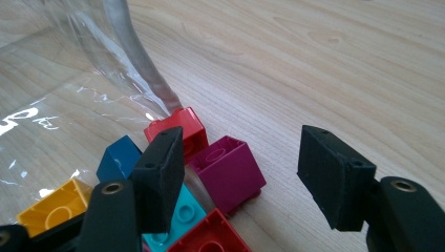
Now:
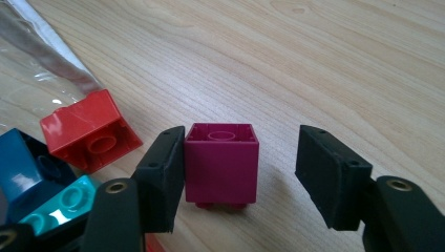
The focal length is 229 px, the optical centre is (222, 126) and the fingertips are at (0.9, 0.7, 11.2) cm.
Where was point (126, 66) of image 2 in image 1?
[191, 87]
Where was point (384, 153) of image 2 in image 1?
[416, 165]
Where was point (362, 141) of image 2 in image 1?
[396, 154]
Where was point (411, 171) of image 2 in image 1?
[441, 181]
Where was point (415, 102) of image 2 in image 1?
[443, 121]
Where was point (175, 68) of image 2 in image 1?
[232, 89]
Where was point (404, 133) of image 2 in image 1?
[434, 148]
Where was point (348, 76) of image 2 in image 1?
[381, 97]
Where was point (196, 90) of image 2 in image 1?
[251, 108]
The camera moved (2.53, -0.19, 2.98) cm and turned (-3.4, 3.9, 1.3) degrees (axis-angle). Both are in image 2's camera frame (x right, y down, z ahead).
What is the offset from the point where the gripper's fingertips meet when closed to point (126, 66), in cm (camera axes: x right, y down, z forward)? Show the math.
In image 1: (191, 87)
Lens distortion: small
Corrected for the turn = (191, 87) rotated by (3.4, -3.9, -1.3) degrees = (173, 73)
Shift in x = 173 - 126 = 47 px
Pixels from centre = 173 - 222 = -49 px
Depth = (focal length * move right - pixels from centre * move ahead) / shift = (229 * 2.53 - (-49) * 2.98) / 47 = (579.37 - (-146.02)) / 47 = 725.39 / 47 = 15.4 cm
Right of the camera = (x - centre x) * depth / focal length = (126 - 222) * 15.4 / 229 = -6.5 cm
Down from the camera = (y - centre y) * depth / focal length = (66 - 126) * 15.4 / 229 = -4.0 cm
From the fingertips = (right, down, depth) - fingertips = (-6.5, -4.0, 15.4) - (0.9, 0.7, 11.2) = (-7.4, -4.7, 4.2) cm
Would closing now pinch that exact spot? no
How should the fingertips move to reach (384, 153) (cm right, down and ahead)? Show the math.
In image 1: (416, 165)
Lens distortion: small
Corrected for the turn = (416, 165) rotated by (3.4, -3.9, -1.3) degrees = (390, 146)
Shift in y = 146 - 153 = -7 px, too small to triangulate
Depth: about 12.3 cm
Right of the camera = (x - centre x) * depth / focal length = (384 - 222) * 12.3 / 229 = 8.7 cm
Down from the camera = (y - centre y) * depth / focal length = (153 - 126) * 12.3 / 229 = 1.5 cm
From the fingertips = (right, down, depth) - fingertips = (8.7, 1.5, 12.3) - (0.9, 0.7, 11.2) = (7.8, 0.8, 1.1) cm
Would closing now pinch that exact spot? no
